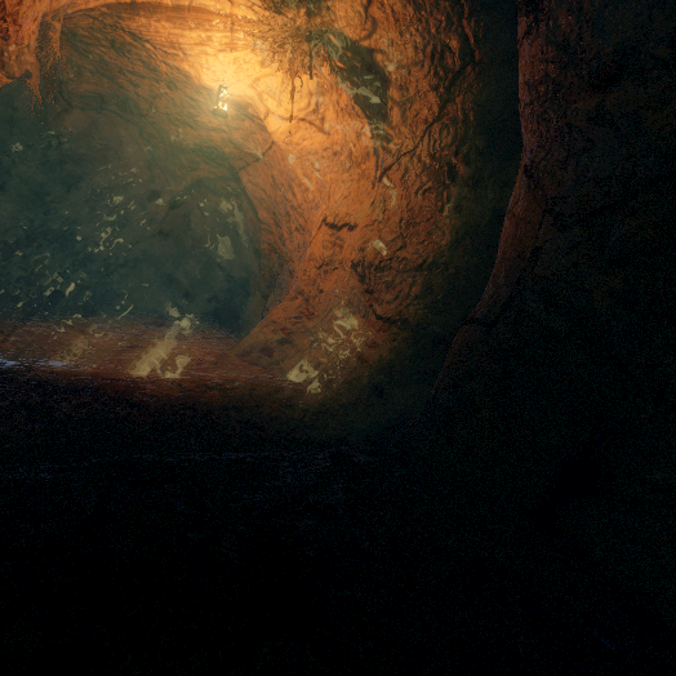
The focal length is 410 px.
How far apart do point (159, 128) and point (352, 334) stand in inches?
272

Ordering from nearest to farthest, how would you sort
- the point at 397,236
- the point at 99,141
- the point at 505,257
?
the point at 505,257 < the point at 397,236 < the point at 99,141

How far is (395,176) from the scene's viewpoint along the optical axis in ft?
16.8

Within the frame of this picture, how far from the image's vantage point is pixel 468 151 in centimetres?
434

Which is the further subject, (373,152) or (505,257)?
(373,152)

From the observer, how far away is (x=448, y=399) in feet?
11.3

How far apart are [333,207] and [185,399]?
4.19 metres

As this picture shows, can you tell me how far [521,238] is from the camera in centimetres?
358

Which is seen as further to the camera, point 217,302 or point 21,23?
point 217,302

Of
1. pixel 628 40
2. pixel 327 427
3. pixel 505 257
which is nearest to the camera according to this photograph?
pixel 628 40

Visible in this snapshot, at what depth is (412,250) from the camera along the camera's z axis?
472 cm

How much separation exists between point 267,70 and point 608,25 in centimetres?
524

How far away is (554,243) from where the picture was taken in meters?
3.22

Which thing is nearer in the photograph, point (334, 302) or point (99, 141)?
point (334, 302)

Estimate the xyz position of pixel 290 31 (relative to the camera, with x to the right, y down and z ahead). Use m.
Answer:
(-0.64, -4.10, 5.47)

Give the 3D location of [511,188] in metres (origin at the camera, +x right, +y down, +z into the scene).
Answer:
(1.78, -1.54, 4.30)

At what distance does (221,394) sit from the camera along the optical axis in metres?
4.02

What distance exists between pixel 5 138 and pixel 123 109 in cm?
277

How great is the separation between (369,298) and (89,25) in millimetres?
6098

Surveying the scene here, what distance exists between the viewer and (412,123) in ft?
15.8

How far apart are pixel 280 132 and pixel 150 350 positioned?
429 cm

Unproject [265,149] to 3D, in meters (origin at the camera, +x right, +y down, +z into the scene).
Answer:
(-1.50, -3.87, 8.38)

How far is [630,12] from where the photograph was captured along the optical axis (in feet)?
9.39
